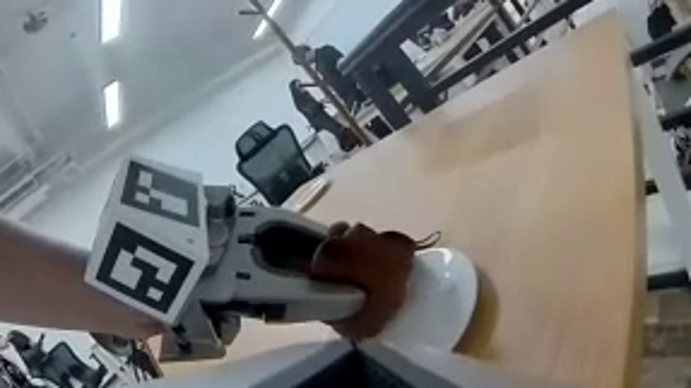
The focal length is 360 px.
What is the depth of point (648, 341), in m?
0.730
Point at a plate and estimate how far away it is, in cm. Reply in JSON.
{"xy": [444, 285], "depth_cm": 26.9}
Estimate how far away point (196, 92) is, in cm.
494.5
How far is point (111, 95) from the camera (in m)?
3.878
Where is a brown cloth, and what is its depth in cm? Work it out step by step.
Position in the image: (369, 259)
Opposite edges: (308, 271), (405, 292)
Span in pixels = √((405 - 308)² + (292 - 271)²) = 99 px
True span ≈ 7.6 cm
Distance = focal length × true span / span in pixels = 360 × 7.6 / 99 = 27.6 cm
